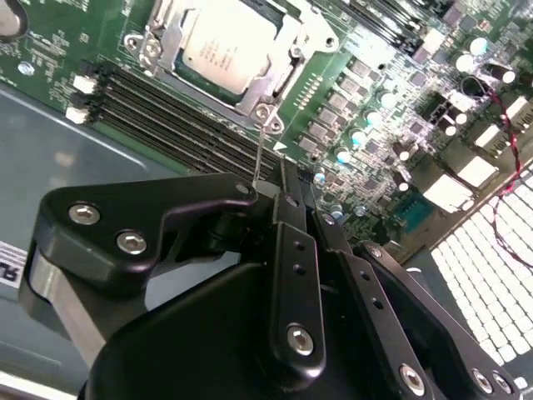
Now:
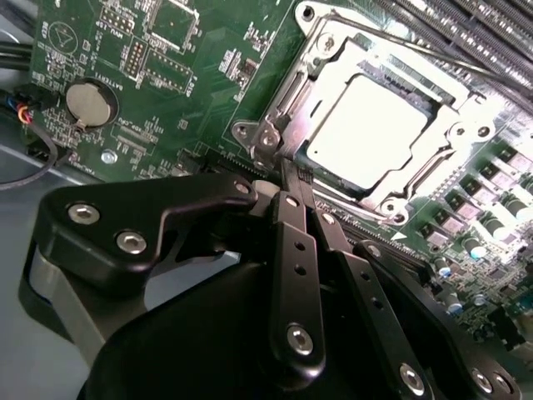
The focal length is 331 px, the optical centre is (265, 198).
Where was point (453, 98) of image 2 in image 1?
[298, 11]
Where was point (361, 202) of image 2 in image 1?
[236, 108]
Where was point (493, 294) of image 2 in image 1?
[372, 206]
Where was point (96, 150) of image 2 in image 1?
[14, 62]
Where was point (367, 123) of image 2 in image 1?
[227, 31]
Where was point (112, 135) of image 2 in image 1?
[26, 48]
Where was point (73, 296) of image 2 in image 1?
on the gripper
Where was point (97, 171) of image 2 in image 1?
[18, 83]
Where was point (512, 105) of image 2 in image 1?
[348, 17]
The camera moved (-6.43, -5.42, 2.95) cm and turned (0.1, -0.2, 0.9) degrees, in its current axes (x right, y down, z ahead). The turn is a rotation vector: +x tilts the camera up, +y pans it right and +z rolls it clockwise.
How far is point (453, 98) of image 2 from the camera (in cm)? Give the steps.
In image 1: (298, 11)
Lens distortion: small
Corrected for the turn = (298, 11) rotated by (-0.1, 0.2, -0.9) degrees = (296, 11)
Parallax in x = 296 - 453 = -157 px
Pixels from centre = 296 - 265 = 31 px
Depth = (focal length · move right - pixels from centre · move ahead) / parallax = (331 · (-6.43) - 31 · 2.95) / (-157) = (-2128.33 - 91.45) / (-157) = -2219.78 / (-157) = 14.1 cm
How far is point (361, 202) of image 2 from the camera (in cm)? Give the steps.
In image 1: (236, 108)
Lens distortion: small
Corrected for the turn = (236, 108) rotated by (-0.1, 0.2, -0.9) degrees = (236, 109)
Parallax in x = 236 - 361 = -125 px
Pixels from centre = 236 - 265 = -29 px
Depth = (focal length · move right - pixels from centre · move ahead) / parallax = (331 · (-6.43) - (-29) · 2.95) / (-125) = (-2128.33 - (-85.55)) / (-125) = -2042.78 / (-125) = 16.3 cm
